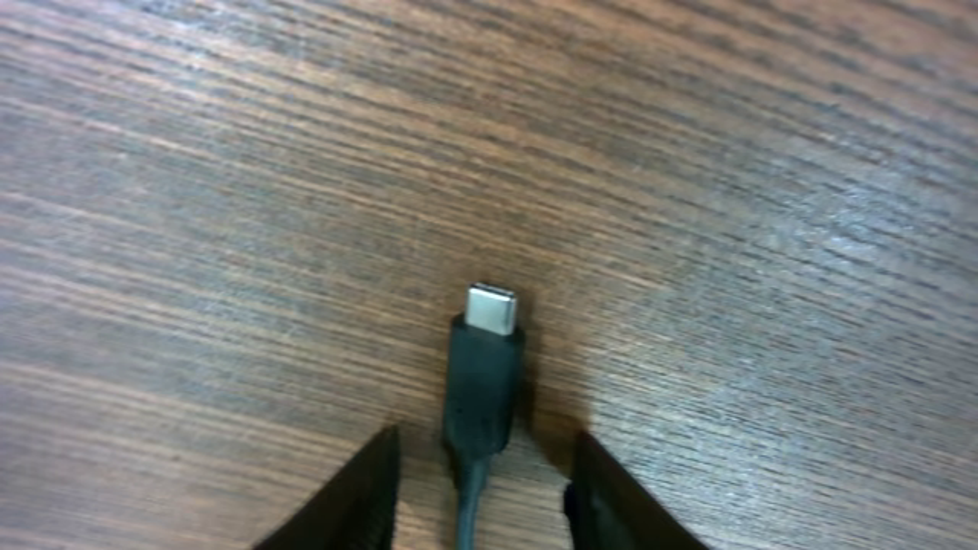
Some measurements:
can see the charger: yep
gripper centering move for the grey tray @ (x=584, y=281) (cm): no grey tray visible
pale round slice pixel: pale round slice not visible
